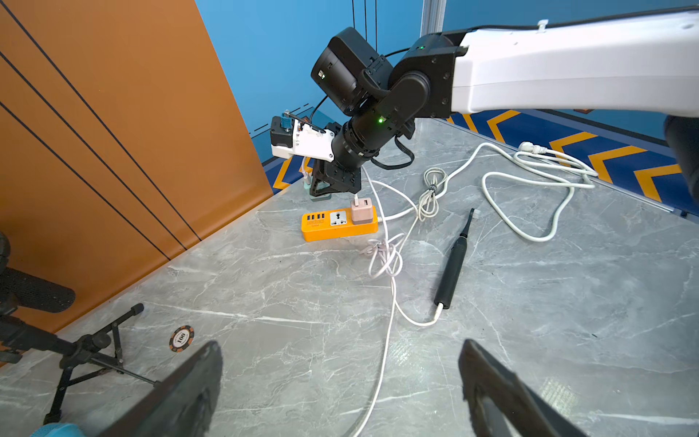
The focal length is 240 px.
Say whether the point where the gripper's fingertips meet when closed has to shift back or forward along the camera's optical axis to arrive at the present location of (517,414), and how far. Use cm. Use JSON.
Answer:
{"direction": "back", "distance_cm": 2.7}

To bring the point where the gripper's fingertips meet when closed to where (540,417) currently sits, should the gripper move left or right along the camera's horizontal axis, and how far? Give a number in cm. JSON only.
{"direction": "right", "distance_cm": 5.0}

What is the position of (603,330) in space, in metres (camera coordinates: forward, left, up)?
(0.357, -0.382, -0.158)

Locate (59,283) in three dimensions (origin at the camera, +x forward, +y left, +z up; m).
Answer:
(0.439, 0.509, -0.116)

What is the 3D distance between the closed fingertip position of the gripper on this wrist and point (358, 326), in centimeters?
32.8

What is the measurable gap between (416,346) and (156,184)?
1.742 ft

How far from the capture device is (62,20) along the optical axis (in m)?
0.305

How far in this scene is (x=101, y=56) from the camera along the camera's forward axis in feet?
1.118

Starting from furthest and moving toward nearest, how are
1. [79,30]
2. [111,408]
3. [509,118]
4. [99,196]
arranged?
1. [509,118]
2. [99,196]
3. [111,408]
4. [79,30]

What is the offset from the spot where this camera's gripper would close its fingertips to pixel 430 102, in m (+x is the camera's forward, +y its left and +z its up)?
(0.159, -0.092, 0.159)

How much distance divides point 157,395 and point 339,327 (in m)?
0.360

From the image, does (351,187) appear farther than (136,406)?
Yes

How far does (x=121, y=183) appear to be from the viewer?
426mm

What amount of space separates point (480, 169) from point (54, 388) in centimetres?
90.1

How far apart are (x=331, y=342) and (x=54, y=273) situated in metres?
0.499

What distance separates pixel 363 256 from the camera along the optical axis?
48.3cm

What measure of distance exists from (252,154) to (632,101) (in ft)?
1.875

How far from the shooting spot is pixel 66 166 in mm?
372

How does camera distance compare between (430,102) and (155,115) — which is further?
(155,115)

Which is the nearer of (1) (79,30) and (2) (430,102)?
(2) (430,102)

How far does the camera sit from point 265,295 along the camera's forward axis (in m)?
0.451

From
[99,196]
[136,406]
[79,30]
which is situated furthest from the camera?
[99,196]

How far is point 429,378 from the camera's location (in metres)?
0.344

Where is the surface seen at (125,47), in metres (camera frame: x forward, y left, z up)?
(0.351, 0.311, 0.225)

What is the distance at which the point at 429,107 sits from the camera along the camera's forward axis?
0.257 metres

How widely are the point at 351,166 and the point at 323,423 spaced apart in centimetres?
33.2

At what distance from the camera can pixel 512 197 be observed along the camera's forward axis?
0.533 meters
